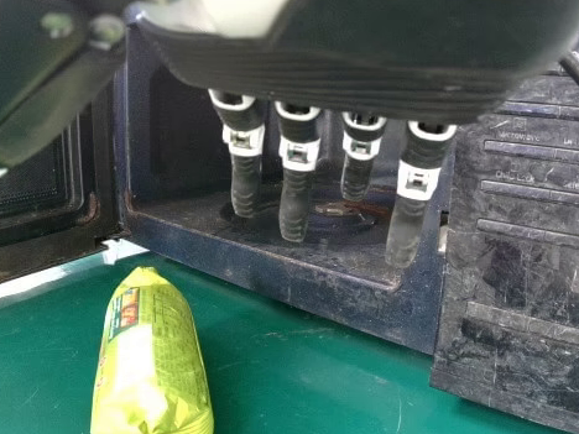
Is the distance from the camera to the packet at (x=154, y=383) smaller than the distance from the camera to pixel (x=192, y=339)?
yes
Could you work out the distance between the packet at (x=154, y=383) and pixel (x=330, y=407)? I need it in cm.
10.3 centimeters
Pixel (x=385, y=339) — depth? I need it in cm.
28.1 centimeters
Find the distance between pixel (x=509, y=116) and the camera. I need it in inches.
7.0 inches
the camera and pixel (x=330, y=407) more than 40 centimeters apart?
no
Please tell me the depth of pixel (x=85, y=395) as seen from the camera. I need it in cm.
23.9 centimeters
